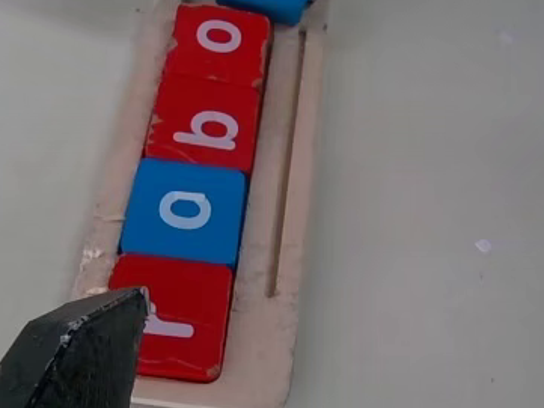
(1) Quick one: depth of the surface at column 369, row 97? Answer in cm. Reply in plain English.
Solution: About 20.0 centimetres.
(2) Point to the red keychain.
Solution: I don't see the red keychain anywhere in the frame.
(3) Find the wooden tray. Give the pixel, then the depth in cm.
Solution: column 302, row 204, 17.0 centimetres
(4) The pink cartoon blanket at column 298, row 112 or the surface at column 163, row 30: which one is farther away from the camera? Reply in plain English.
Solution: I can't answer that: there isn't a pink cartoon blanket in the photo.
